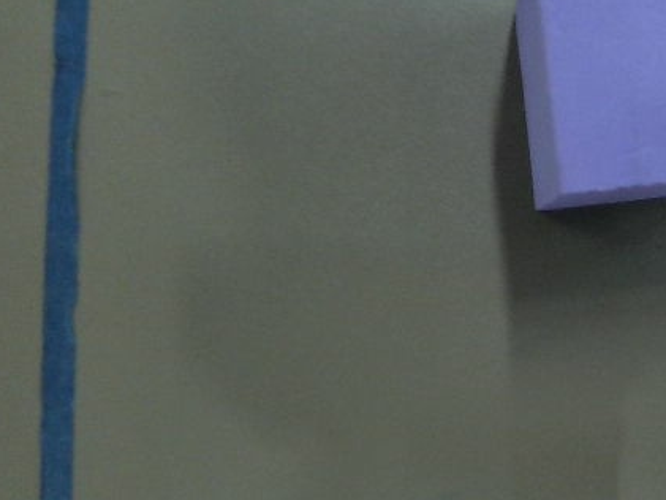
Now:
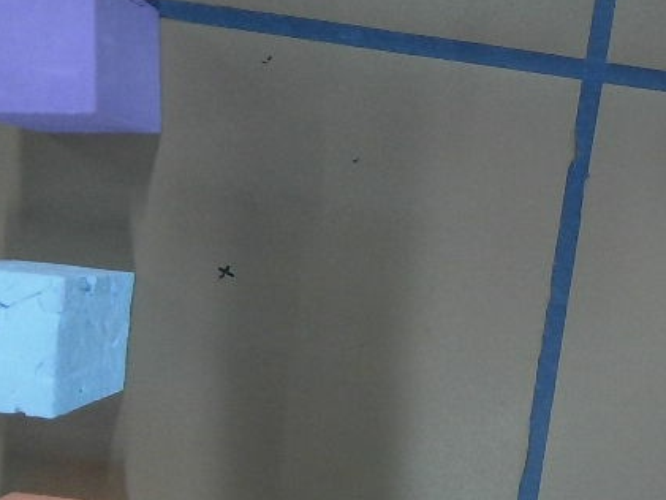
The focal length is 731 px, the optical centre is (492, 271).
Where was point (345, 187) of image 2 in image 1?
out of view
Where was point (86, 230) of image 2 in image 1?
[626, 364]
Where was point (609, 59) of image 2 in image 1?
out of view
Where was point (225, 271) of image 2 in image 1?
out of view
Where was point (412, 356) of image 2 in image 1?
out of view
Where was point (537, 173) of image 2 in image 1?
out of view
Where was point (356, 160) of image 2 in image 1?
out of view
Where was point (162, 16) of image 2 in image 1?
out of view
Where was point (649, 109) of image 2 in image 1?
out of view
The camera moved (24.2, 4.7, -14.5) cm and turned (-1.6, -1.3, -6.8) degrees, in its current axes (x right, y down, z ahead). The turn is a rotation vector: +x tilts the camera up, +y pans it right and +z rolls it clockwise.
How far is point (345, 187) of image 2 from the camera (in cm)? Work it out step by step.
Same point in image 1: out of view, so can't triangulate
Depth ≈ 36.1 cm
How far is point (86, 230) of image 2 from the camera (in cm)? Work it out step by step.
Same point in image 1: (626, 364)
Lens distortion: small
Without the rotation = (626, 364) rotated by (1.6, 1.3, 6.8) degrees = (632, 360)
Disparity in x = 632 − 86 = 546 px
Pixels from centre = 632 − 492 = 140 px
Depth = (focal length × move right − pixels from centre × move ahead) / disparity = (731 × 24.2 − 140 × (-14.5)) / 546 = (17690.2 − (-2030)) / 546 = 19720.2 / 546 = 36.1 cm
